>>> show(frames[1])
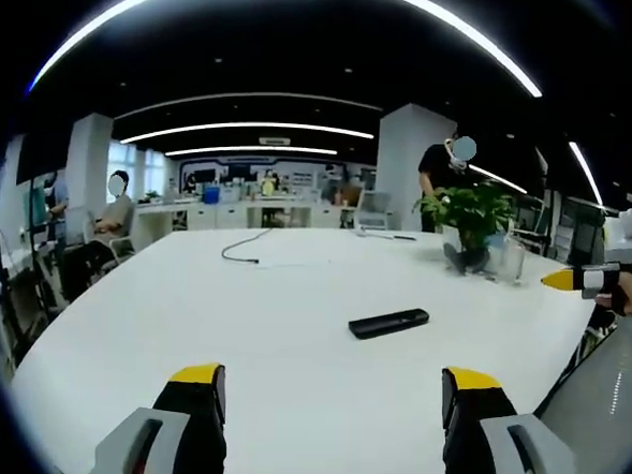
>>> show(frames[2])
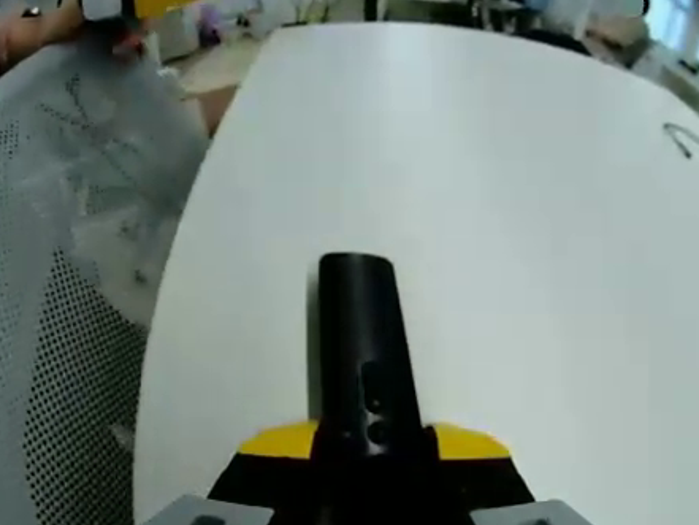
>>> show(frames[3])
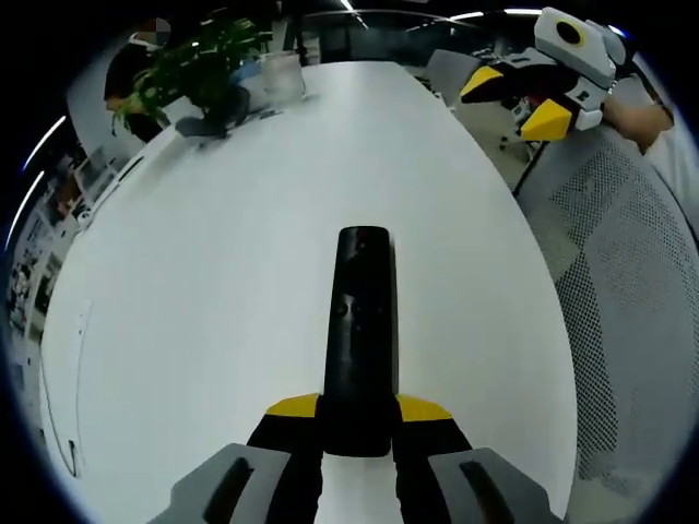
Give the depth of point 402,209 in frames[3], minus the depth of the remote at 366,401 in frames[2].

9 cm.

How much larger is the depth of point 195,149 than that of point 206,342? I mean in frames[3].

About 18 cm.

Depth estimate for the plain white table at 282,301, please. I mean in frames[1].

About 42 cm.

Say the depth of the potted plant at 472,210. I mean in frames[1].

About 62 cm.

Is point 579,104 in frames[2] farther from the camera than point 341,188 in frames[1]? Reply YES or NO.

NO.

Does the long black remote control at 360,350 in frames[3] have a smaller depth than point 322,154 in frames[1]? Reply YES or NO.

YES.

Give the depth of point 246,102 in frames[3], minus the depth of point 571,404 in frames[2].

21 cm.

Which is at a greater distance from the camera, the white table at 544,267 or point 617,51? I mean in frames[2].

Point 617,51.

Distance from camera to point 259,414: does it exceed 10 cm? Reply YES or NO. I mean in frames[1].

YES.

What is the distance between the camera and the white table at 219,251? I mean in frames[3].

About 18 cm.

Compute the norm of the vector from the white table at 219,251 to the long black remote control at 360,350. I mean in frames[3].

About 16 cm.

